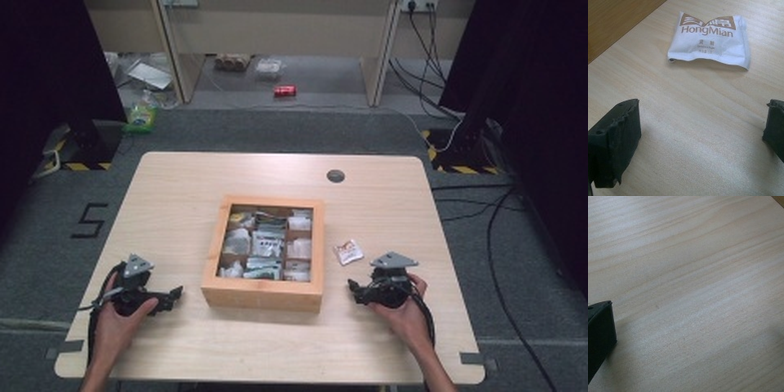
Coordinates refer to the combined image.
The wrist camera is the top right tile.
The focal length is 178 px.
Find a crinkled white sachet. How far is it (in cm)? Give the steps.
Location: (710, 38)
Edge pixels: (673, 34), (748, 43)
Size in the image = √((748 − 673)² + (43 − 34)²) = 76 px
Physical size ≈ 5.6 cm
Depth = focal length × physical size ÷ size in the image = 178 × 5.6 ÷ 76 = 13.1 cm
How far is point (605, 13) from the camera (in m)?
0.12
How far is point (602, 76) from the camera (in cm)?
12.4
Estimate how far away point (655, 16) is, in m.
0.16
